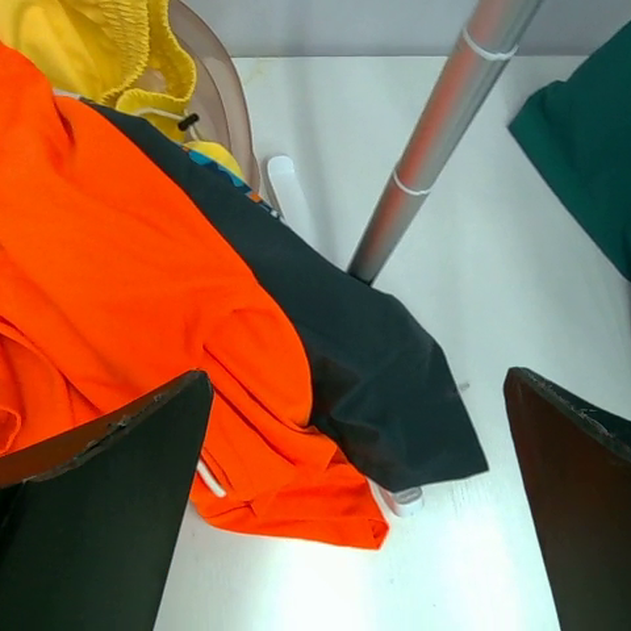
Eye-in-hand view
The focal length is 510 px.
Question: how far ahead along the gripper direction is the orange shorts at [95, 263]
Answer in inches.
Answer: approximately 5.2 inches

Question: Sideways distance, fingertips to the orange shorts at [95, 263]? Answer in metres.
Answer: 0.155 metres to the left

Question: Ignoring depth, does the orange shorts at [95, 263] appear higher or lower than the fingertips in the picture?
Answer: higher

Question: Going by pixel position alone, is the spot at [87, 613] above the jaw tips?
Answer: no

